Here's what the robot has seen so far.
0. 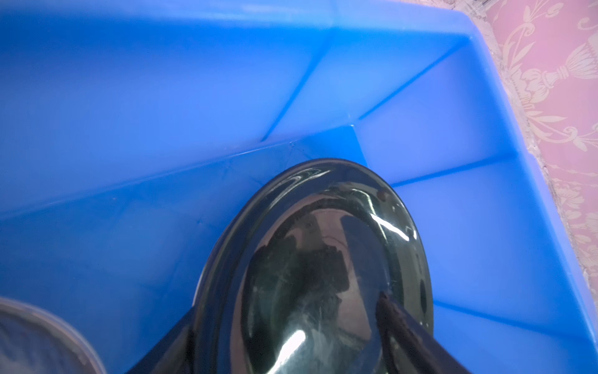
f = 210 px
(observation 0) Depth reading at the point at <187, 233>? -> 116 mm.
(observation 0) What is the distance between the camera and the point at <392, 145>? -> 163 mm.
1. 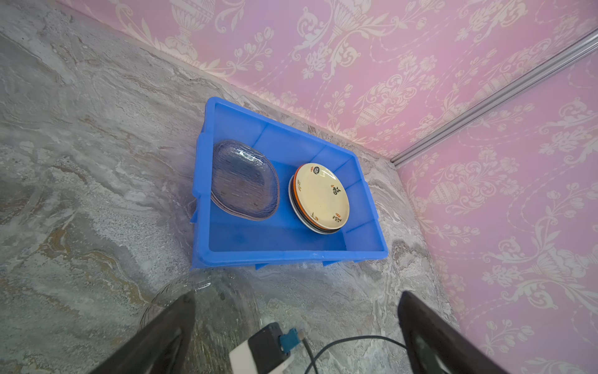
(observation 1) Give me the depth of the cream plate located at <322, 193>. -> 492 mm.
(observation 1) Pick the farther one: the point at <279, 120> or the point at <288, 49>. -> The point at <279, 120>.
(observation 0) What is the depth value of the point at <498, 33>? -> 447 mm.
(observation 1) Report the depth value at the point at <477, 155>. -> 735 mm.
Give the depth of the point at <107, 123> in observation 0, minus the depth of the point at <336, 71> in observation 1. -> -499 mm.
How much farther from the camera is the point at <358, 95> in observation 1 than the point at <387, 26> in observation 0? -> 561 mm.
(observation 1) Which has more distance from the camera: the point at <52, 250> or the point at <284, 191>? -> The point at <284, 191>.
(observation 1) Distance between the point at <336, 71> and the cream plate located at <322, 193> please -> 314 mm.
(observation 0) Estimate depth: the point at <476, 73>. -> 112 mm.
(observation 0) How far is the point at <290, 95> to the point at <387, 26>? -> 43 mm.
